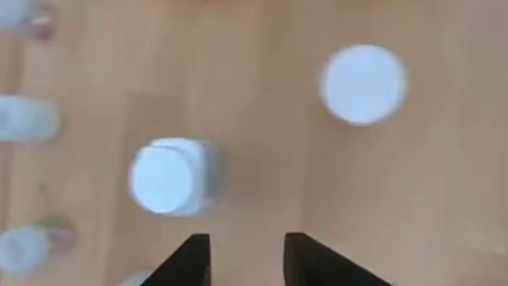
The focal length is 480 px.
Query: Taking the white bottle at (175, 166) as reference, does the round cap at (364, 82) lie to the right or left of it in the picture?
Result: right
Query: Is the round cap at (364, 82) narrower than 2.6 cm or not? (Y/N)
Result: N
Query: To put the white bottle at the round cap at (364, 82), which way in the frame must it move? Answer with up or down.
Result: up
